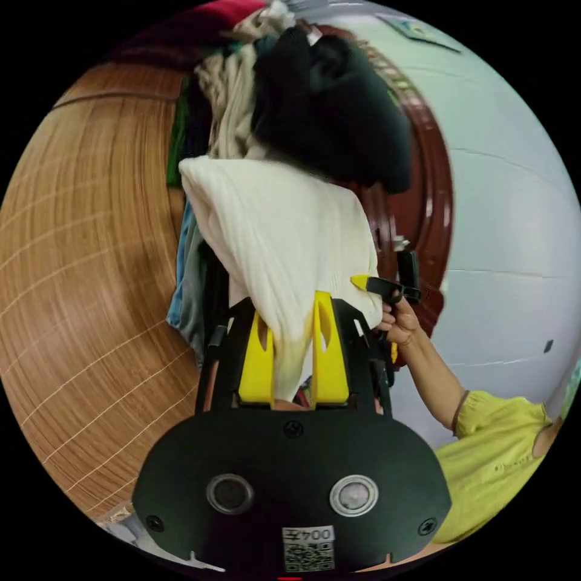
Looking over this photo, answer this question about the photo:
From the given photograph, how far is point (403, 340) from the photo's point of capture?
275 millimetres
